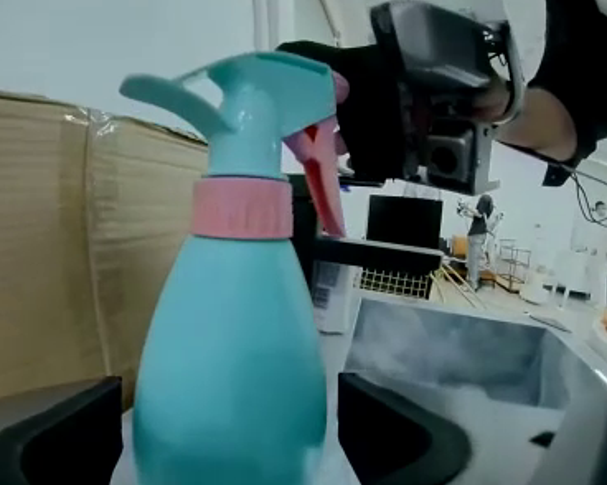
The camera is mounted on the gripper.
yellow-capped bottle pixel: No yellow-capped bottle in this image
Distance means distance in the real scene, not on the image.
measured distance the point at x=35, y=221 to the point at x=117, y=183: 2 in
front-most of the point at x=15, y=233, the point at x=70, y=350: The point at x=15, y=233
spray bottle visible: True
